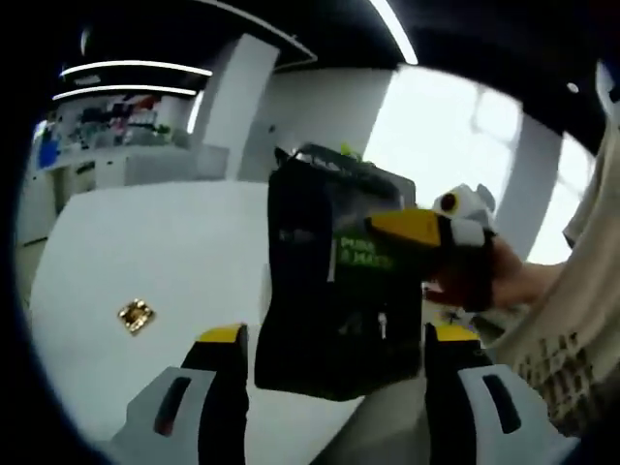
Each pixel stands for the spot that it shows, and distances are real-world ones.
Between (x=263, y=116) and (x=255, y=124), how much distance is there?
0.206 meters

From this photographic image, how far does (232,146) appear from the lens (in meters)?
2.374

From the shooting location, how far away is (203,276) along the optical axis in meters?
0.367

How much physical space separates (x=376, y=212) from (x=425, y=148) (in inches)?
91.83

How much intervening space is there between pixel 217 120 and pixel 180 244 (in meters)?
2.377

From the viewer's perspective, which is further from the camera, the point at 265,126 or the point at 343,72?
the point at 265,126

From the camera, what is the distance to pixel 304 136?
8.767 ft

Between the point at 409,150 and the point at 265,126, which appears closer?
the point at 409,150

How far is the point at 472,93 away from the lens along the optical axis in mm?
1501

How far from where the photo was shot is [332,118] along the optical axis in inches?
95.90

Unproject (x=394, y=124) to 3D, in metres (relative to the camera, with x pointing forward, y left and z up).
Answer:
(2.089, -0.765, 1.345)

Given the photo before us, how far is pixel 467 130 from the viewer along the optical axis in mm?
1672

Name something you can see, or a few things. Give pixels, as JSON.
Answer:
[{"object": "white table", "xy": [145, 252]}, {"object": "dark pouch", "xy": [334, 281]}]

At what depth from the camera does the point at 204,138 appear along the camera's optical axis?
197.6cm

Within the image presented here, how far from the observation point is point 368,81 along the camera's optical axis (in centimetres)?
210.4

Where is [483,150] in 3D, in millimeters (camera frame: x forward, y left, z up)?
(1624, -1671, 951)

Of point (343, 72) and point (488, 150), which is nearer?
point (488, 150)

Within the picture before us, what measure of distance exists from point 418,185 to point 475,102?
1314 mm
